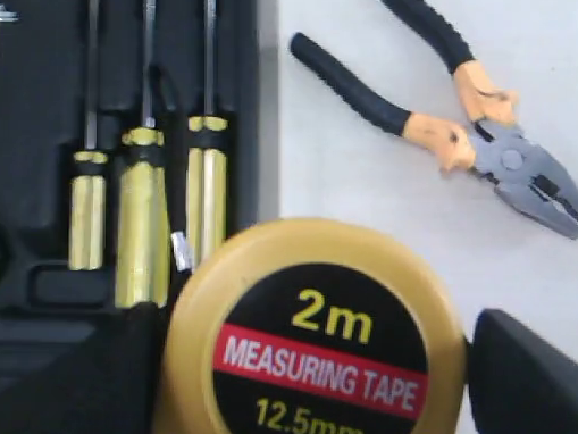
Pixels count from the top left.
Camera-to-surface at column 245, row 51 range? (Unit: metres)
Roughly 0.247 m.
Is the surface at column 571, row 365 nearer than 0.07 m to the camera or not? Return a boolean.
False
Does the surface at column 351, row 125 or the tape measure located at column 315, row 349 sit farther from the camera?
The surface at column 351, row 125.
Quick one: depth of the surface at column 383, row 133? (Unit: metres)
Roughly 0.257 m.
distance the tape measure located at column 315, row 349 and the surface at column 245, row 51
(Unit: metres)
Roughly 0.172 m.
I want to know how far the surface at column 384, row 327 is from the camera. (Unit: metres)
Roughly 0.108 m.
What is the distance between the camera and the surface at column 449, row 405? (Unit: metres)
Roughly 0.108 m.
